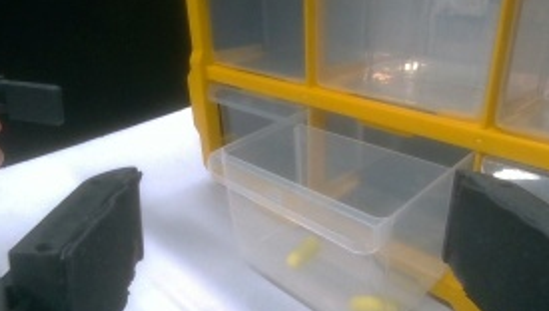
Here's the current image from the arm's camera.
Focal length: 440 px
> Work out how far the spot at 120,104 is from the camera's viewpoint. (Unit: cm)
58.6 cm
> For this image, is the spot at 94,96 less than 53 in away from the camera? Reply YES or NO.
YES
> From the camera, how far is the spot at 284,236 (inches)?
10.0 in
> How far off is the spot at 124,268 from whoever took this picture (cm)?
8.3 cm
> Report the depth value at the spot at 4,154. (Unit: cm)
50.3 cm
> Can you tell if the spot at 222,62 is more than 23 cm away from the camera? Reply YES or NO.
YES
